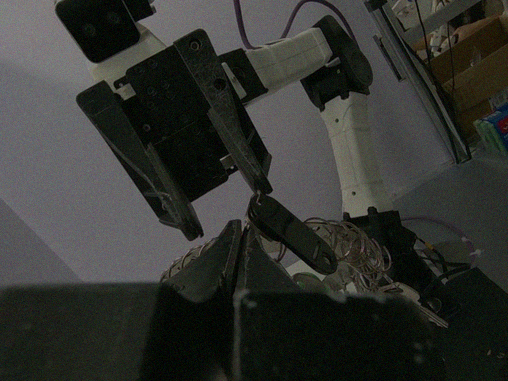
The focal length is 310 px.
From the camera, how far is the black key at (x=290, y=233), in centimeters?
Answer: around 15.0 centimeters
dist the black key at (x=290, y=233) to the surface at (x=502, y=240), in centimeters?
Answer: around 48.4 centimeters
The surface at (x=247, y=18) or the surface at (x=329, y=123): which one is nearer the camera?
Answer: the surface at (x=329, y=123)
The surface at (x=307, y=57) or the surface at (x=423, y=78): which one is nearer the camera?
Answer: the surface at (x=307, y=57)
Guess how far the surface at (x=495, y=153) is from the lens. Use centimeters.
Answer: around 64.5 centimeters
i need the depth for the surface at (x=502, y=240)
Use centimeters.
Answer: around 46.9 centimeters
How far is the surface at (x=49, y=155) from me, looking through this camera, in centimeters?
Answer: around 80.1 centimeters
